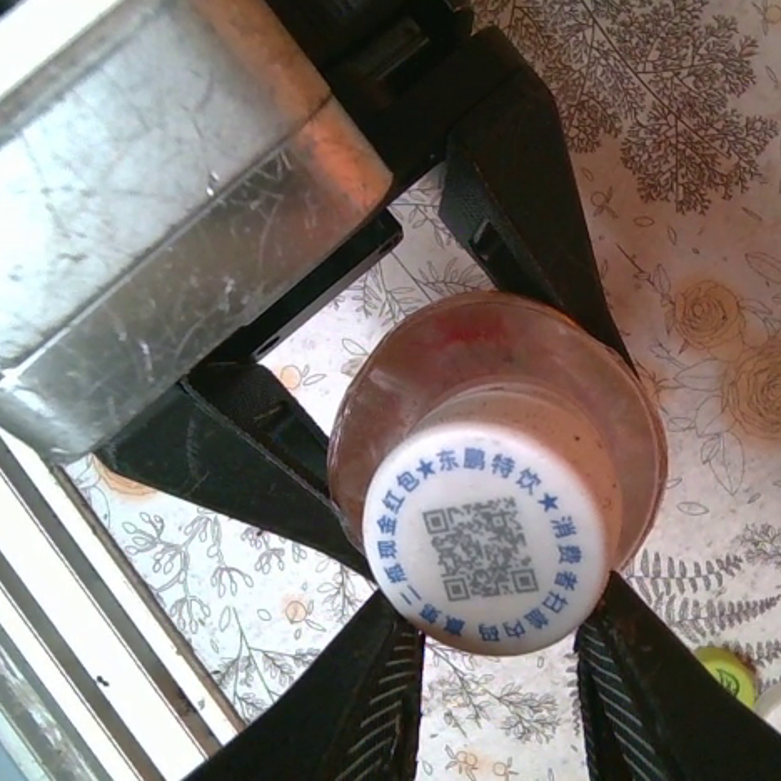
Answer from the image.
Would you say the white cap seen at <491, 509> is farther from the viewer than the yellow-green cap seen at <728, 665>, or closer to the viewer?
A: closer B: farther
A
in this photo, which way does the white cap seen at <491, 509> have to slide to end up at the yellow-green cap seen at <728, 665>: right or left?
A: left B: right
B
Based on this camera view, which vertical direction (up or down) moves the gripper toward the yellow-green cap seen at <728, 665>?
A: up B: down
B
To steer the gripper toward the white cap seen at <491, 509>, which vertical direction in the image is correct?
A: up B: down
A
